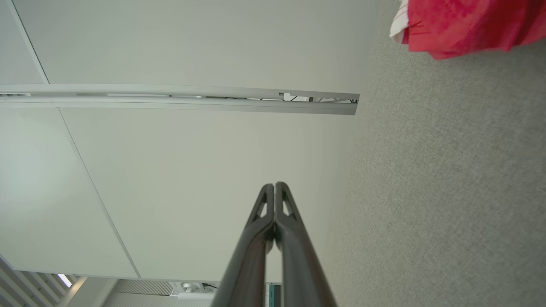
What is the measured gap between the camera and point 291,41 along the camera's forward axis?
23.64 inches

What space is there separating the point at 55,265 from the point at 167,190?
0.859m

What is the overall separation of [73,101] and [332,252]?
930mm

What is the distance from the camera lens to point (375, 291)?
0.259m

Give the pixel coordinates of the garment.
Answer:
(465, 26)

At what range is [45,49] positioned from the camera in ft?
2.049

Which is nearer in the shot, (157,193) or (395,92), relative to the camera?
(395,92)

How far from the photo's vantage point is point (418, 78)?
19.6 centimetres

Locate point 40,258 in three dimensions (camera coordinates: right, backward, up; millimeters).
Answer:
(-1200, -1024, -465)

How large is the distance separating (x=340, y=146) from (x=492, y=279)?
2.122 feet

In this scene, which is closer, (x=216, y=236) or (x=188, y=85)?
(x=188, y=85)

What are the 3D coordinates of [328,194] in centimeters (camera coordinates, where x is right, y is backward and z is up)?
(22.1, -83.6, -10.0)

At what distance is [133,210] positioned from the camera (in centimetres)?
86.6

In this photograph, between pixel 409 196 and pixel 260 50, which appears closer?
pixel 409 196

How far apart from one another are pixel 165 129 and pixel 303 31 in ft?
1.759

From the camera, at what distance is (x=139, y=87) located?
0.672 meters

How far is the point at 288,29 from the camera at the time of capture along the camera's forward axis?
587 millimetres

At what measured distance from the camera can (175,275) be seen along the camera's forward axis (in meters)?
1.055
